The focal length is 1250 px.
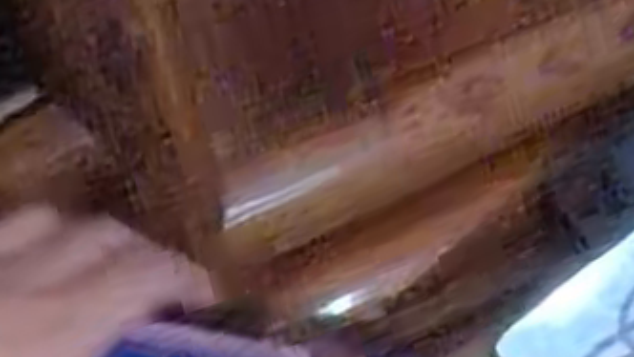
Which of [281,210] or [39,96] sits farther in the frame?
[281,210]

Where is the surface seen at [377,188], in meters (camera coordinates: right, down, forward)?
(0.027, 0.004, 0.568)

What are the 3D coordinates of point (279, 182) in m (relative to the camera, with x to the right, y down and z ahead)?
(-0.016, 0.002, 0.546)

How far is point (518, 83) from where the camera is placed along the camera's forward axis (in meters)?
0.58

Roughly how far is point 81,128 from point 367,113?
131 mm

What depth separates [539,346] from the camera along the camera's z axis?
51.8 cm

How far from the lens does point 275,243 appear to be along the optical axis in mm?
552

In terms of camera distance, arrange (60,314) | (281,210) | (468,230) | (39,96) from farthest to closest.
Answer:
(468,230) → (281,210) → (39,96) → (60,314)

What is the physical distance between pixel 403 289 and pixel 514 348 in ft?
0.31

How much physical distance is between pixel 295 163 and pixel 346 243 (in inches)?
1.99

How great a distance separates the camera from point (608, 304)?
527 mm

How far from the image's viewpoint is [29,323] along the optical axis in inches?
13.64

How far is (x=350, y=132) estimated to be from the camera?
1.824 ft

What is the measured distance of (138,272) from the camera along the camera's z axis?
0.37 metres

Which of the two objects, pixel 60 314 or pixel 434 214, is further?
pixel 434 214

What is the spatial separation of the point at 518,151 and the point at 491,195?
0.082 ft

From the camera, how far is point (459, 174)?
1.967 ft

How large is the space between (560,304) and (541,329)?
1.4 cm

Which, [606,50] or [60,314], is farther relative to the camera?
[606,50]

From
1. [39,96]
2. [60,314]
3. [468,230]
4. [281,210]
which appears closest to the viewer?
[60,314]

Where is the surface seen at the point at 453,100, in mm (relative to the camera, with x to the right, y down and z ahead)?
(62, -36, 570)

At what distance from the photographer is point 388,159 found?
0.56 m
